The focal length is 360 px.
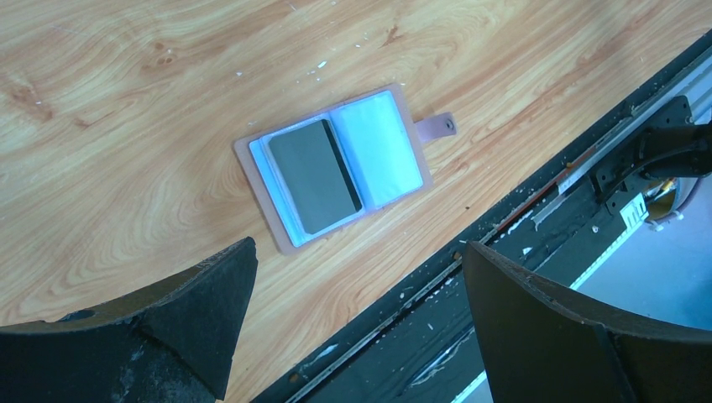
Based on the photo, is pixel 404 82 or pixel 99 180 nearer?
pixel 99 180

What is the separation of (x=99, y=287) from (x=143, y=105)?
5.49 inches

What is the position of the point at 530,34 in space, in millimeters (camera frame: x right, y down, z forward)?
(182, -186, 391)

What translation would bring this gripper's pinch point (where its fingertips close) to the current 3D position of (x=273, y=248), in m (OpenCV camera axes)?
(-0.075, 0.019, 0.162)

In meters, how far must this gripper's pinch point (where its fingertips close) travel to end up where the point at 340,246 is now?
0.186

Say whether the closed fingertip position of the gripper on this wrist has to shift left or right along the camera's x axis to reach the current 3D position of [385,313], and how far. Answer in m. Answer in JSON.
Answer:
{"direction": "right", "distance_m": 0.025}

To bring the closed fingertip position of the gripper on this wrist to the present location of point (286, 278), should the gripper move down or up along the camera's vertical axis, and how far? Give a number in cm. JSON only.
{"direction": "down", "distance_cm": 4.7}

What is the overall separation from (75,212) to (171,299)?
23.8 cm

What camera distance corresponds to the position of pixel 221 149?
0.289 metres

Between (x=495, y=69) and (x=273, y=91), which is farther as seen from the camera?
(x=495, y=69)

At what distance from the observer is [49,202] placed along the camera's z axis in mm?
252

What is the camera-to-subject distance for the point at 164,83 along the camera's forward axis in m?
0.271

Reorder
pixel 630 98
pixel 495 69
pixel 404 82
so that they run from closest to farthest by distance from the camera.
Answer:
pixel 404 82 → pixel 495 69 → pixel 630 98

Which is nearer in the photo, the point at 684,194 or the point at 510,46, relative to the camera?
the point at 510,46

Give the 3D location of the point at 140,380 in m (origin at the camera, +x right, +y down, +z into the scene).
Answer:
(-0.044, 0.035, 0.071)

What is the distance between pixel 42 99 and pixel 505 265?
0.309m

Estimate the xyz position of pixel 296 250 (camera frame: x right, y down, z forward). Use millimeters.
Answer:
(-57, 40, 318)

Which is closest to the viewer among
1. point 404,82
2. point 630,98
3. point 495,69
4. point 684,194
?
point 404,82

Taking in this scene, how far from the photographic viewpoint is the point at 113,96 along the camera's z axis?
260 mm

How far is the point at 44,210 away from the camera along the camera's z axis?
25.1 cm

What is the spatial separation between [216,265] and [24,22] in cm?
26.2

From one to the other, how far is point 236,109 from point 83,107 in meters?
0.103

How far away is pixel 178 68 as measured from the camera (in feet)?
0.897

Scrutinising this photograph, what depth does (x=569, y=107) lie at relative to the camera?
0.422 metres

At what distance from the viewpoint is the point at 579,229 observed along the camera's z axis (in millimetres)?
440

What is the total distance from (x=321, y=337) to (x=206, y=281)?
255 mm

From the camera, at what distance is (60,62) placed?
24.7 centimetres
